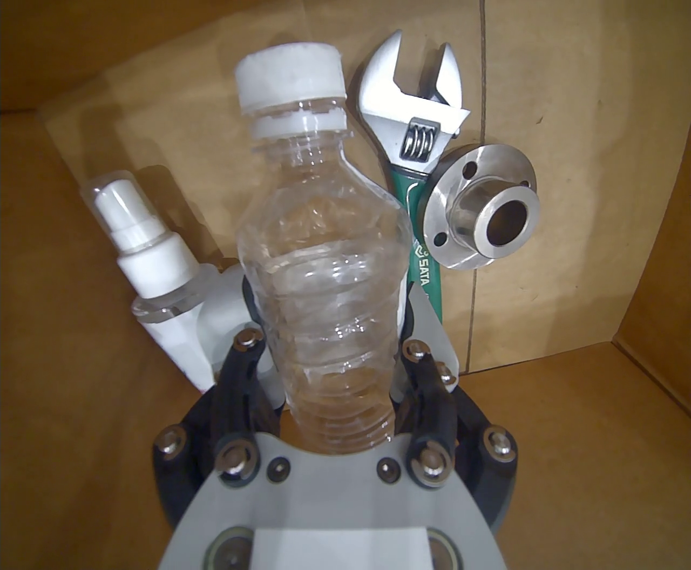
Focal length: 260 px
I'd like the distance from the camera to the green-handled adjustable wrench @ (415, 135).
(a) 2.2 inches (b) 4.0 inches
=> b
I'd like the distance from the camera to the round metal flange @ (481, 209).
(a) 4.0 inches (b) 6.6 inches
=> a
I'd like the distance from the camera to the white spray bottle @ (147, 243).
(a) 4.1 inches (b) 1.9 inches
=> a
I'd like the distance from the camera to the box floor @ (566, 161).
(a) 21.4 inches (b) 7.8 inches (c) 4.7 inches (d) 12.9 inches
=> c
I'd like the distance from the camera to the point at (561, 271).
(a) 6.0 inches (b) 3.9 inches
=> a
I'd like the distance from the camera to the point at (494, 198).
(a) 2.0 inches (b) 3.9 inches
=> b
